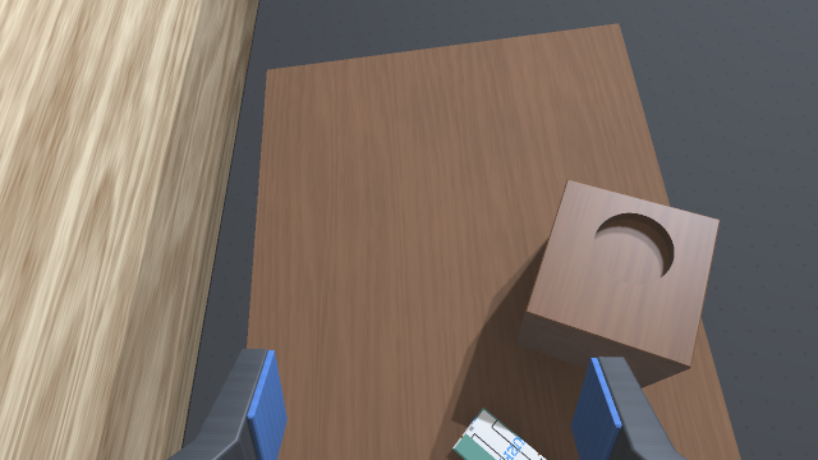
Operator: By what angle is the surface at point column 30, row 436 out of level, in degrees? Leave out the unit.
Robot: 90
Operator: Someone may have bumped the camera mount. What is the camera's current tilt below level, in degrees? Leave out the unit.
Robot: 66
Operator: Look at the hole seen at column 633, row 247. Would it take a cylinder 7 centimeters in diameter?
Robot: Nope
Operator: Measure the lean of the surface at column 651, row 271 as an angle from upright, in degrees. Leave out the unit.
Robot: 90
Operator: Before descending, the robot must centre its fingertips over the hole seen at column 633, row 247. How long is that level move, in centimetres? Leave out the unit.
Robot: 10
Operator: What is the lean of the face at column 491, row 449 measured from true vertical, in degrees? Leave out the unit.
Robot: 90
